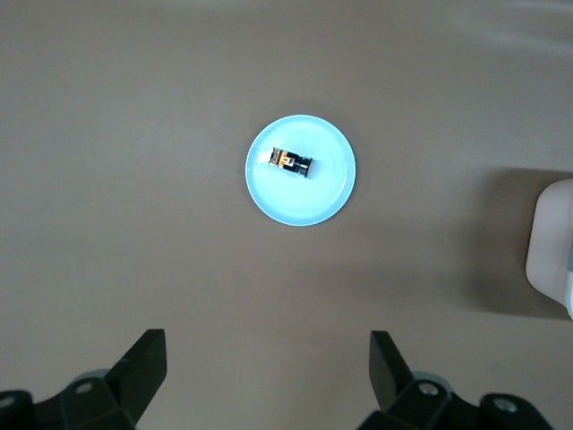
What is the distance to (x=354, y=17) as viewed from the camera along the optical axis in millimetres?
571

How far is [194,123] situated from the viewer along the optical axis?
23.64 inches

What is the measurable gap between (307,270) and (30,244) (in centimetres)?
51.3

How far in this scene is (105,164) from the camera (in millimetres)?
615

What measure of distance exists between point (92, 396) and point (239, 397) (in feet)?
2.043

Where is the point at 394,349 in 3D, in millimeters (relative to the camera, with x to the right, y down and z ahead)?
(40, 50, 132)

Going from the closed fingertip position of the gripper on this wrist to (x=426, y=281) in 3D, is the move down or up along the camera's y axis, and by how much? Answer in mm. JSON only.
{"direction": "down", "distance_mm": 50}

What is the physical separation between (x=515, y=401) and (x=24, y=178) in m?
0.767

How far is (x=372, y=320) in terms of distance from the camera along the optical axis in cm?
62.7

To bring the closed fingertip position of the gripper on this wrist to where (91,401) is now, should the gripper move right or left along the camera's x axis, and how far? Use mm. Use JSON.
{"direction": "left", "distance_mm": 47}

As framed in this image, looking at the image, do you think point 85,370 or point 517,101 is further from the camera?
point 85,370

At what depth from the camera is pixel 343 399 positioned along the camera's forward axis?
2.121 ft

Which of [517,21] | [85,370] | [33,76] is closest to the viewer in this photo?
[517,21]

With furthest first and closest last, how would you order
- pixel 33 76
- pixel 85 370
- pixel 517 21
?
pixel 85 370 → pixel 33 76 → pixel 517 21

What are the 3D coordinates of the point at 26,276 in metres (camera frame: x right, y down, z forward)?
(-0.492, 0.108, 0.643)

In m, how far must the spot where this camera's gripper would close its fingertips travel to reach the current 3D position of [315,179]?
0.454

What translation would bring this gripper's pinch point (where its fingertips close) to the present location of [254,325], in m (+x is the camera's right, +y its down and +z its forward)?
(-0.053, 0.134, 0.472)

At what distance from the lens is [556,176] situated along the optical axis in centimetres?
58.6

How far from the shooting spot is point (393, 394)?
117mm

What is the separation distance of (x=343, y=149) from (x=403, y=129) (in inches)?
4.30

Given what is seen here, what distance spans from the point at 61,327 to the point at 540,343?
0.885m

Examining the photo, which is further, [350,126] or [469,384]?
[469,384]

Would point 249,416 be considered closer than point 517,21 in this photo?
No

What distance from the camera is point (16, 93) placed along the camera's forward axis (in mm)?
607

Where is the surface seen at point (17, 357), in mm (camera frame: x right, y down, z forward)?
(-522, 267, 661)

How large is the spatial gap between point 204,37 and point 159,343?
0.575m

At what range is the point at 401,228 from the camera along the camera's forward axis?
0.607m
